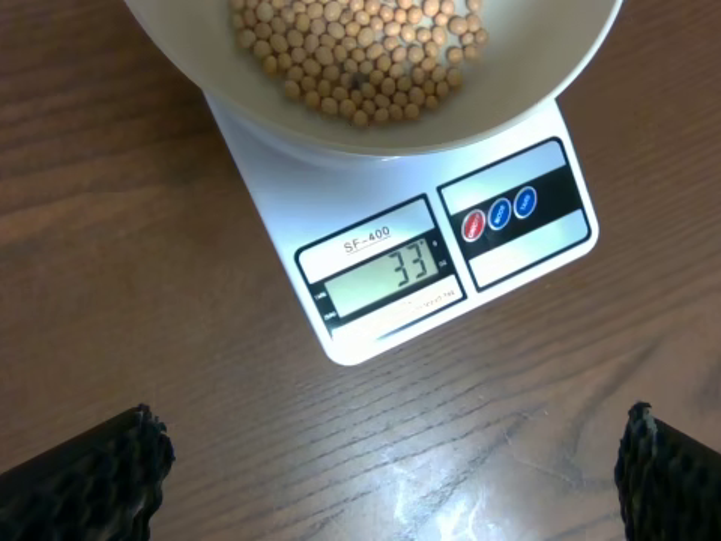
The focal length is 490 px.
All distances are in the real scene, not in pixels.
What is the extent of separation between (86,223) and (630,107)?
0.939ft

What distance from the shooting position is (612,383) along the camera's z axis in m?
0.259

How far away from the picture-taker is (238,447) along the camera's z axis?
245 mm

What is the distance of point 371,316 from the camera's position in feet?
0.763

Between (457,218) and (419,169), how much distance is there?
3.0 centimetres

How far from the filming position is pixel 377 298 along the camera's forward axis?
0.232 metres

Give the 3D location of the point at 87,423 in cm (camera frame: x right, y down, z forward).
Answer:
(-12.9, 7.2, 24.0)

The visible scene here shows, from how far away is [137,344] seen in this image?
241mm

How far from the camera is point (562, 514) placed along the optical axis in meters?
0.258

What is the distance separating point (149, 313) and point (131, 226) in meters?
0.042

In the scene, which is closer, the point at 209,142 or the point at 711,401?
the point at 209,142

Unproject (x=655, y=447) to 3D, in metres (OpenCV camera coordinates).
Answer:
(0.053, 0.032, 0.084)

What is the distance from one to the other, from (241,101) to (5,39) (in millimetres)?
158

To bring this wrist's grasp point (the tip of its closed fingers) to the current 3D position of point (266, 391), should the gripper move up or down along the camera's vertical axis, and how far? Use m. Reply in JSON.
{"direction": "down", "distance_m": 0.026}

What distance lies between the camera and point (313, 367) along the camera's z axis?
247mm

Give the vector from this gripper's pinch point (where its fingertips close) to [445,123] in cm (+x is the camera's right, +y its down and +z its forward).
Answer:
(2.7, -9.1, 9.3)

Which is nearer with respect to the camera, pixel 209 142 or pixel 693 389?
pixel 209 142

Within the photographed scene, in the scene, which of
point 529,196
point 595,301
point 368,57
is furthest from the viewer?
point 595,301

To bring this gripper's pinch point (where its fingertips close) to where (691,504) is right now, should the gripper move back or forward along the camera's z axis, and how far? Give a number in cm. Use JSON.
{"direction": "back", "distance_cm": 2.2}

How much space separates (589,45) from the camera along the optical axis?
149 millimetres

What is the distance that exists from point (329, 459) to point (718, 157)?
27.2cm

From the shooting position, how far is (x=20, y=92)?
23.6cm

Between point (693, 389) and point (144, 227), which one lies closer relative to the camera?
point (144, 227)

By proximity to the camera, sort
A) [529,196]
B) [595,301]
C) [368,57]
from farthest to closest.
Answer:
[595,301] → [529,196] → [368,57]

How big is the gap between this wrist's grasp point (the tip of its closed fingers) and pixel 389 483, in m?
0.173

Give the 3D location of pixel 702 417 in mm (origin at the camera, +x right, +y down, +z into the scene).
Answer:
(196, 84, 263)

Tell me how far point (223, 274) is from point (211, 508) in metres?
0.115
